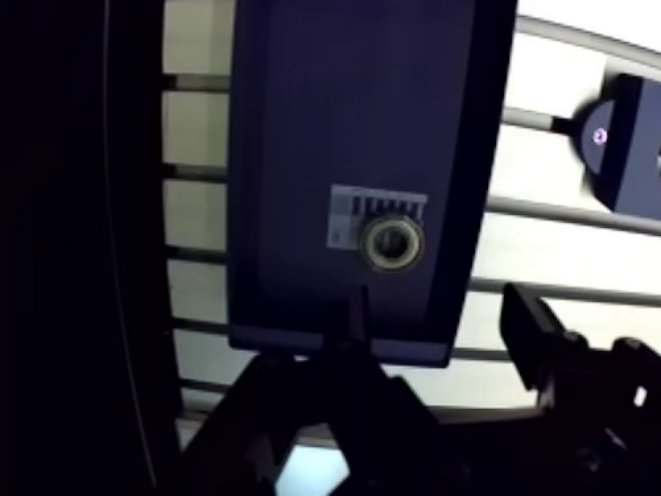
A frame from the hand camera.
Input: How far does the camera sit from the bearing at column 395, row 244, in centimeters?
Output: Roughly 27 centimeters.
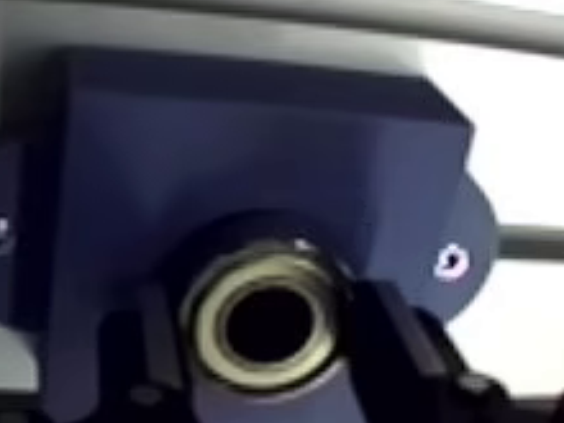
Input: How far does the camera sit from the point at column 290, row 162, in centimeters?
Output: Roughly 18 centimeters.
